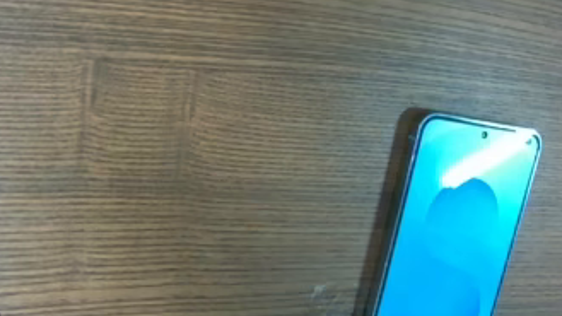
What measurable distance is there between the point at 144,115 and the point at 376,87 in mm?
98

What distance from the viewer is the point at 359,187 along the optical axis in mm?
245

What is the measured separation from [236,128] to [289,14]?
4.9 centimetres

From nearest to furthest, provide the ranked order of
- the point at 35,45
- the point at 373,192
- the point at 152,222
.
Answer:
the point at 35,45 → the point at 152,222 → the point at 373,192

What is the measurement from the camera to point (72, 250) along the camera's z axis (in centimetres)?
20.6

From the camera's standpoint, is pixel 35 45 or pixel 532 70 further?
pixel 532 70

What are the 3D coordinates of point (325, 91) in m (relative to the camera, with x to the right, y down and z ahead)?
(0.018, -0.027, 0.228)

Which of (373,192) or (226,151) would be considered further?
(373,192)

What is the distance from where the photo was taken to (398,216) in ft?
0.816

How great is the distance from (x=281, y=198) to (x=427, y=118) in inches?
2.87

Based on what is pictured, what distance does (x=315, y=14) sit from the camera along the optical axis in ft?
0.720

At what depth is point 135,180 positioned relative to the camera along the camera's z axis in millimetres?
209

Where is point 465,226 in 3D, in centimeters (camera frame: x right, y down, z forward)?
(8.6, 3.2, 26.0)

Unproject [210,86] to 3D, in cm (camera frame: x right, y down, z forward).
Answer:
(-2.7, -2.7, 21.1)

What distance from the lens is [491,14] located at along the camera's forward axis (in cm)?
24.9

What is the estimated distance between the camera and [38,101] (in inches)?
7.49

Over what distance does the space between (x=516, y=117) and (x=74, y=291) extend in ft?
0.699

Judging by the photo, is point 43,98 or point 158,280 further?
point 158,280

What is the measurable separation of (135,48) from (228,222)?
78 mm

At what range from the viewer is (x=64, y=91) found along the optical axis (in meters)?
0.193

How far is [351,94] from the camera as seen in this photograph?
0.764ft

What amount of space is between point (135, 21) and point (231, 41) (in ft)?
0.118

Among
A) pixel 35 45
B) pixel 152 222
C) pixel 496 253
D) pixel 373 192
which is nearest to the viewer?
pixel 35 45
